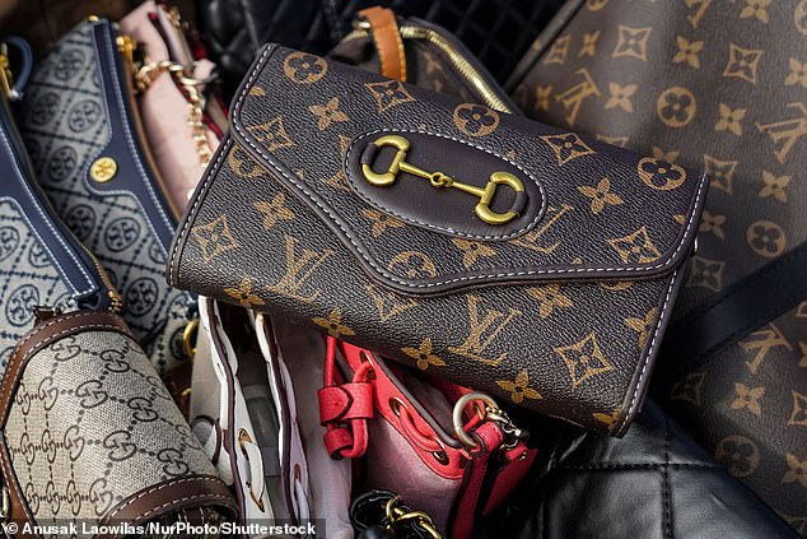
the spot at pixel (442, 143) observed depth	56.9 centimetres.
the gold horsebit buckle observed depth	55.2 centimetres.
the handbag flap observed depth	55.4 centimetres.
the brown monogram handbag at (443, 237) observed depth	55.0 centimetres.
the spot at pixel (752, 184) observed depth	61.7 centimetres.
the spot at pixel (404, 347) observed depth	54.7 centimetres.
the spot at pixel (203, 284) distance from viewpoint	56.4 centimetres.
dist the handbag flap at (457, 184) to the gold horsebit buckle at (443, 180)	0.6 centimetres.
